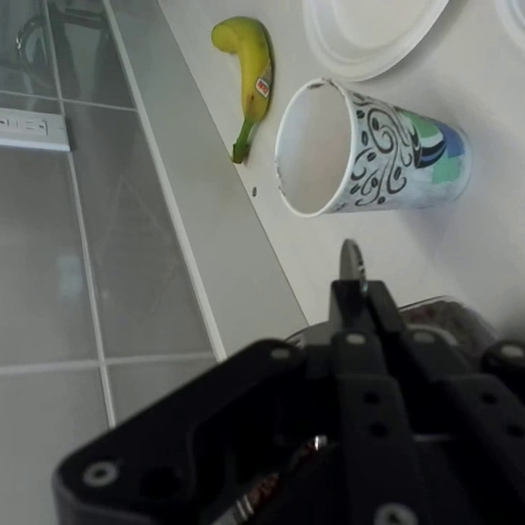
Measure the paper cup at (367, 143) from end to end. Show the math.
Physical size ~ 12.8 cm
Edges: (275, 151), (463, 135)
Size in pixels = sqrt((463 - 275)**2 + (151 - 135)**2) = 189 px
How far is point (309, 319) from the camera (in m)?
0.538
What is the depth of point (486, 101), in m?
0.358
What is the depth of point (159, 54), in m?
0.858
